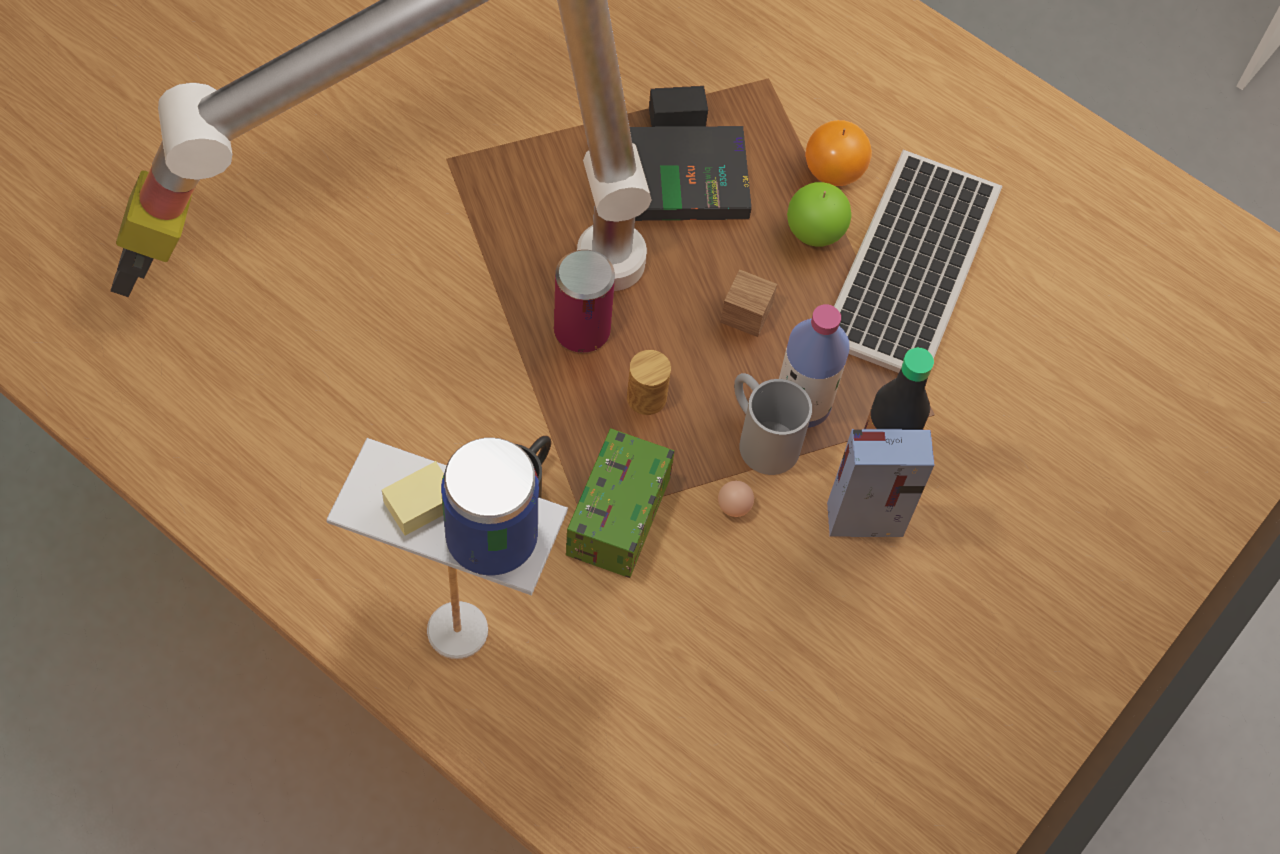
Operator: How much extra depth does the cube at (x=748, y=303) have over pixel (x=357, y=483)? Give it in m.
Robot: 0.40
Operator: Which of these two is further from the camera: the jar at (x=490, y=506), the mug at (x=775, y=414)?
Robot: mug
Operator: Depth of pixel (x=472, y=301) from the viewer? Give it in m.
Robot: 2.09
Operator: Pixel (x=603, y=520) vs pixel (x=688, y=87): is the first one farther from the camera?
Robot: No.
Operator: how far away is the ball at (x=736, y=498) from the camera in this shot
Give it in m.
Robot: 1.95
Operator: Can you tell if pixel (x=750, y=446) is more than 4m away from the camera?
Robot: No.
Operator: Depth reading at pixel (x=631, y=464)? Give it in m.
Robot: 1.93
